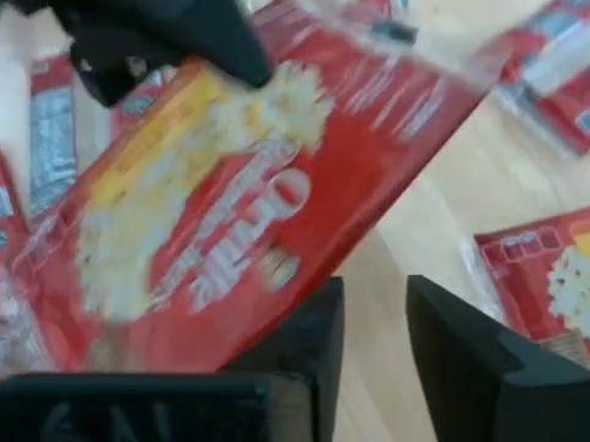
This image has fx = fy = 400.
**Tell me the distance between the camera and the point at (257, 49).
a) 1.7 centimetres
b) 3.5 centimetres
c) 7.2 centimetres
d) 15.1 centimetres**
d)

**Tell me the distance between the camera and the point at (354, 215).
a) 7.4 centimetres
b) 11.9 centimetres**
b)

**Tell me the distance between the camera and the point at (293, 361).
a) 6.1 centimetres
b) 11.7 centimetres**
a)

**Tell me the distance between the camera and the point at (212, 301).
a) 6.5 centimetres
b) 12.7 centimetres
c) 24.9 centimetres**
b)

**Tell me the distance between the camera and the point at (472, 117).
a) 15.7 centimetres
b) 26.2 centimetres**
b)

